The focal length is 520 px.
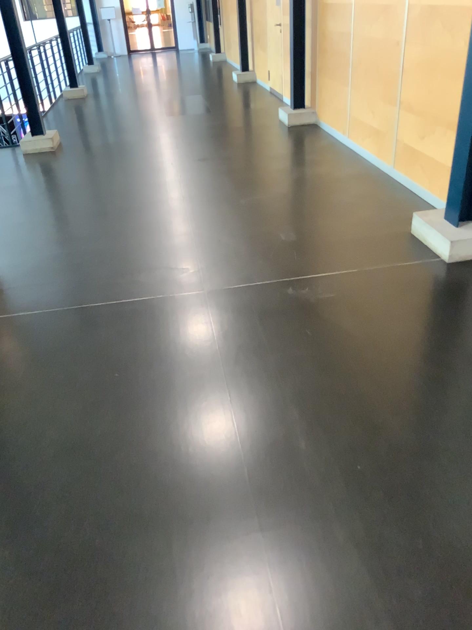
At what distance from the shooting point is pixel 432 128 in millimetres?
3764

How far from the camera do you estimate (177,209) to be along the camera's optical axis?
14.1ft

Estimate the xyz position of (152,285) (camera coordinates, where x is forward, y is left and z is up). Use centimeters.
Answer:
(319, 51, 14)

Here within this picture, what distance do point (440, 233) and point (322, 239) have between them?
30.1 inches

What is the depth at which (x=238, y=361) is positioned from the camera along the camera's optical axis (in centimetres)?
246

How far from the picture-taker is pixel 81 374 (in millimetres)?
2457

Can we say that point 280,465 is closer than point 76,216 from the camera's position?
Yes

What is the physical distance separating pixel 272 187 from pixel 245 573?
362cm

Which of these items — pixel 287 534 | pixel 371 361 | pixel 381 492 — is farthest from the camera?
pixel 371 361

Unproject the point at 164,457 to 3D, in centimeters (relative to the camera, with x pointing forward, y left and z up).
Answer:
(197, 27, -57)

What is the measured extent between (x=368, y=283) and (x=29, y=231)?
8.73ft

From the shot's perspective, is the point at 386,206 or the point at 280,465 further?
the point at 386,206

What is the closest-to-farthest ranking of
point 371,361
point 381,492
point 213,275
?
point 381,492
point 371,361
point 213,275

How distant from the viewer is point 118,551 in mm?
1644

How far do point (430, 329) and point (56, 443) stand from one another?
1.80 metres

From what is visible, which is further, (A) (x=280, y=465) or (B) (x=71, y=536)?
(A) (x=280, y=465)

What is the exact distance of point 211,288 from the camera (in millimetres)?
3115

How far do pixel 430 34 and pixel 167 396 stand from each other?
10.4 feet

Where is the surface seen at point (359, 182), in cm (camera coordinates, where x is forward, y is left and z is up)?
(464, -111, 112)

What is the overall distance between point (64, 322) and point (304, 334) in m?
1.32

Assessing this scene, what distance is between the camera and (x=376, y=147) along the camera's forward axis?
4.95m

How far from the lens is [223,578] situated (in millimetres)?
1541

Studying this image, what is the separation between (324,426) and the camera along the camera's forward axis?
206 cm
